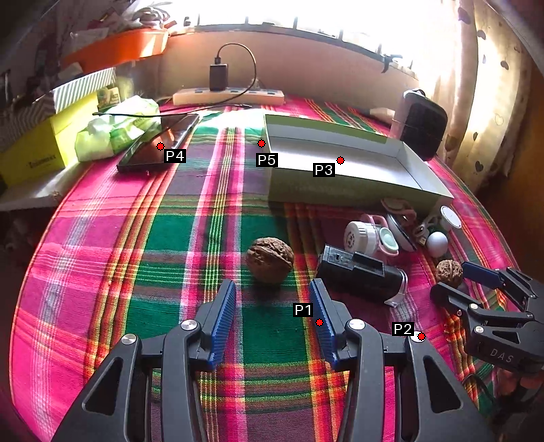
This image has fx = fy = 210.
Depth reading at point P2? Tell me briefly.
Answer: I'd say 6.1 cm.
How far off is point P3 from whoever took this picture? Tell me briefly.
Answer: 25.7 cm from the camera.
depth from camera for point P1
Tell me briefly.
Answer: About 9.1 cm.
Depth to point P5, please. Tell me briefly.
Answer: Roughly 26.0 cm from the viewpoint.
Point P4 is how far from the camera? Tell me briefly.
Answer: 22.3 cm, roughly.
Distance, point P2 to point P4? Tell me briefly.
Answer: They're about 30.0 cm apart.
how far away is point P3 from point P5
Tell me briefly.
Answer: roughly 10.7 cm
